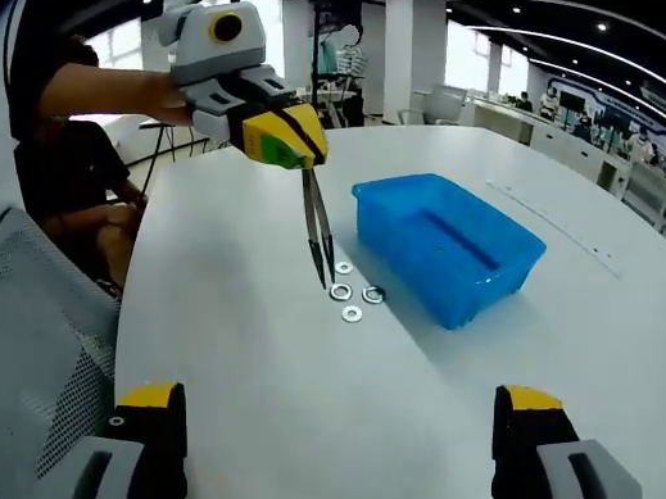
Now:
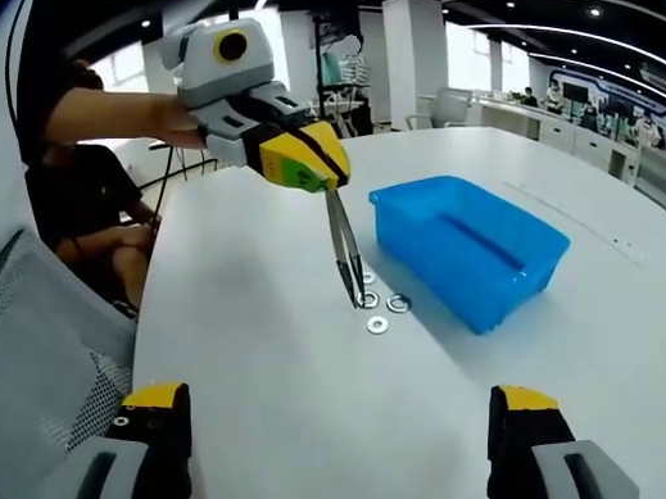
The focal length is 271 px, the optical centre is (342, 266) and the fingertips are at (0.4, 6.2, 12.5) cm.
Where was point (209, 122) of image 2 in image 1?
[197, 98]
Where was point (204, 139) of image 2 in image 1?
[191, 114]
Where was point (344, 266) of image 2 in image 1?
[316, 245]
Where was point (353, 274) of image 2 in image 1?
[323, 254]
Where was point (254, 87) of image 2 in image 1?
[245, 69]
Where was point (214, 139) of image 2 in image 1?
[201, 114]
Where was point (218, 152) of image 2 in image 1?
[204, 128]
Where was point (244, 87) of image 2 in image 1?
[235, 68]
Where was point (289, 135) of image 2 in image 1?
[272, 114]
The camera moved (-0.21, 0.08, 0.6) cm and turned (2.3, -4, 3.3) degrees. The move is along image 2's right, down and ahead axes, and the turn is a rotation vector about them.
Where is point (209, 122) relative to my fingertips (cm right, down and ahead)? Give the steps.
Match in image 1: (197, 98)
Lens distortion: too large to triangulate
Depth ~ 14.9 cm
Right of the camera ~ -9.0 cm
Down from the camera ~ -9.8 cm
From the fingertips = (right, down, depth) - fingertips = (-9.0, -9.8, 14.9) - (0.4, 6.2, 12.5) = (-9.4, -16.0, 2.4) cm
If I closed now, would that point be between the fingertips? no
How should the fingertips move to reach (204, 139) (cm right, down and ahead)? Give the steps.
Match in image 1: (191, 114)
Lens distortion: too large to triangulate
Depth ~ 16.2 cm
Right of the camera ~ -10.0 cm
Down from the camera ~ -9.3 cm
From the fingertips = (right, down, depth) - fingertips = (-10.0, -9.3, 16.2) - (0.4, 6.2, 12.5) = (-10.4, -15.5, 3.7) cm
If I closed now, would that point be between the fingertips? no
